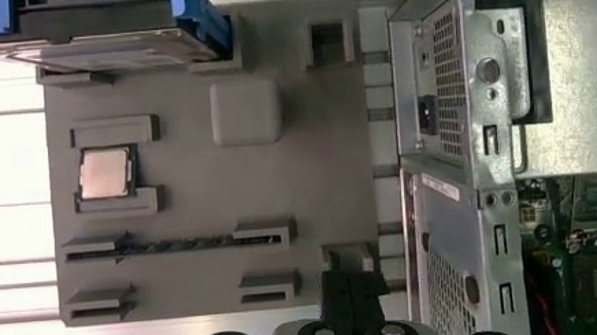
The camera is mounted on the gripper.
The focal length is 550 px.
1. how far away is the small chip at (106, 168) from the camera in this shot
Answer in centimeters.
Approx. 35.7 centimeters
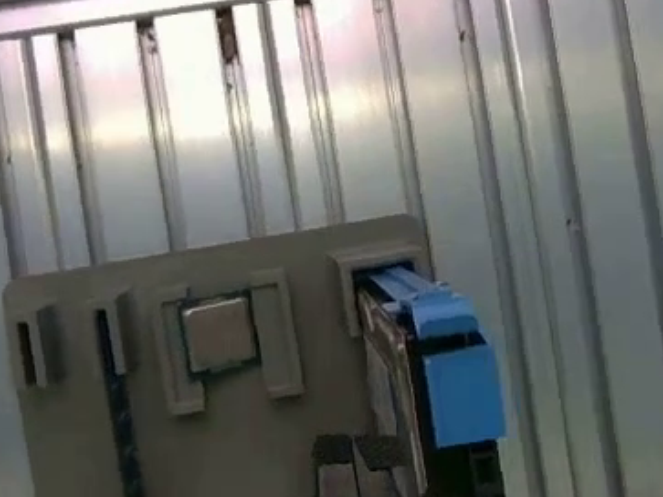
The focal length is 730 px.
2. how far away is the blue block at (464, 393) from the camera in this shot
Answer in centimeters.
Approx. 20.3 centimeters
